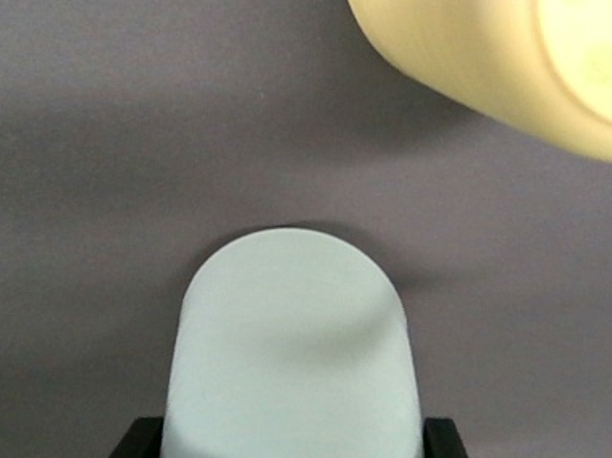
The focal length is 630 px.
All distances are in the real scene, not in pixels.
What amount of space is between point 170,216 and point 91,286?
33 millimetres

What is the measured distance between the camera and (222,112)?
16.5 centimetres

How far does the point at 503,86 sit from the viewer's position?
3.69 inches

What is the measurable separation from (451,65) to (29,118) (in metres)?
0.111

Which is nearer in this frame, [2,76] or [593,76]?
[593,76]

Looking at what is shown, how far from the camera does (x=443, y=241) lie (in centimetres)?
18.6

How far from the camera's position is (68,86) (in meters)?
0.160

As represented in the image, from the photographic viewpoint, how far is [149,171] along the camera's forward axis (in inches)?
6.74

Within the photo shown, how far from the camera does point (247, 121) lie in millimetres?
167

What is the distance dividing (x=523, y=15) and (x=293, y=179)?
99 mm

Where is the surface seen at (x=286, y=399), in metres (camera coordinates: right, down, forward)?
(-0.004, 0.035, 0.128)

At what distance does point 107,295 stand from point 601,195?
5.89 inches

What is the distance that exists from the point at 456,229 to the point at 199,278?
7.6cm

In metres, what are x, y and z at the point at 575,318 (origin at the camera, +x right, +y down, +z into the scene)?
(0.088, 0.029, 0.201)

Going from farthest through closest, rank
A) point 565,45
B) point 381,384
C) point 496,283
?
point 496,283 → point 381,384 → point 565,45

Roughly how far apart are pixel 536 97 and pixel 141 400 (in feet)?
0.532

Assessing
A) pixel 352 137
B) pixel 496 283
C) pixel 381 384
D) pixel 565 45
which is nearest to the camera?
pixel 565 45

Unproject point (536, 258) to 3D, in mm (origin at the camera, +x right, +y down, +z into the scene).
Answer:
(71, 9, 190)

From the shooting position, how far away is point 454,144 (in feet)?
0.568

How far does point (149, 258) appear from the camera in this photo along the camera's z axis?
182 mm

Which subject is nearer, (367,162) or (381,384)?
(381,384)

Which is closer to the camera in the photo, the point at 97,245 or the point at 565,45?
the point at 565,45

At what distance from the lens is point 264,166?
17.2cm
